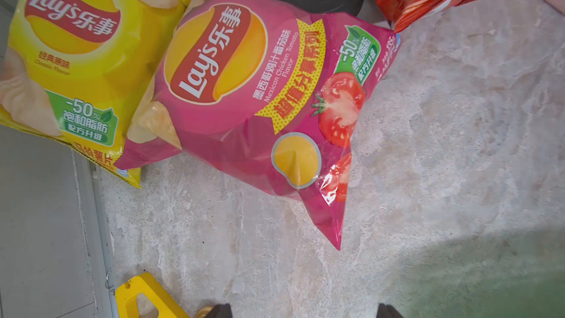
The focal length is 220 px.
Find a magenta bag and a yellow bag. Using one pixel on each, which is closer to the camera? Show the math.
Magenta bag: pixel (244, 94), depth ≈ 16.4 cm
Yellow bag: pixel (67, 59), depth ≈ 20.2 cm
Depths: 16.4 < 20.2
Answer: magenta bag
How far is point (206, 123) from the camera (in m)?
0.168
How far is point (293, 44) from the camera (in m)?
0.167
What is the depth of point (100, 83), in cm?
21.0
